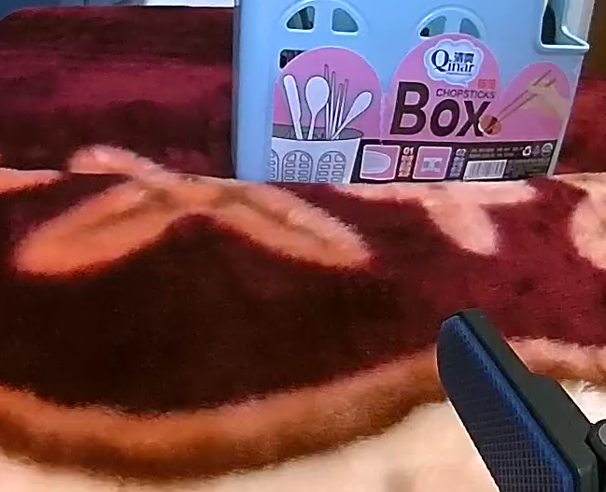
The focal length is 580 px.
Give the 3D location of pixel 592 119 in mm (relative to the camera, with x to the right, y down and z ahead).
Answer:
(219, -83, 385)

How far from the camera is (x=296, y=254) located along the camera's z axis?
224 millimetres

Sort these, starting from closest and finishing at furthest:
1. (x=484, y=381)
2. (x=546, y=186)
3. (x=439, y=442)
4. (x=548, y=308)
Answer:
(x=484, y=381) < (x=439, y=442) < (x=548, y=308) < (x=546, y=186)

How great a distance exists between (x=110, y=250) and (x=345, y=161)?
12.2 centimetres

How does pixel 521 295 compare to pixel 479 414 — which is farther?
pixel 521 295

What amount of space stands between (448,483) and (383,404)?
0.033 metres

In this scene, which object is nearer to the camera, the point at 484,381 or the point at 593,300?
the point at 484,381

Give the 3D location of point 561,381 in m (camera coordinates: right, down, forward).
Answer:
(0.090, 0.049, 0.182)

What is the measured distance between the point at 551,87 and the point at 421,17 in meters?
0.090

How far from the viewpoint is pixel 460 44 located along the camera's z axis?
250 mm

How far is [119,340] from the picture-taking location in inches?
6.97

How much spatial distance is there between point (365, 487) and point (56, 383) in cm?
9.4

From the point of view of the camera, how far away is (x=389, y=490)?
5.77 inches

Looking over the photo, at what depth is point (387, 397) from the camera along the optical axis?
0.568 feet

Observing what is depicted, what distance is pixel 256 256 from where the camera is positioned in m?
0.219

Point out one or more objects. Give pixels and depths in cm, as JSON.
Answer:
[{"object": "utensil box", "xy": [407, 68], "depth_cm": 25.2}]

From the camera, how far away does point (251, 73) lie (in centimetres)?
25.1

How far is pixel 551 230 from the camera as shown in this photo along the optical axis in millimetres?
258
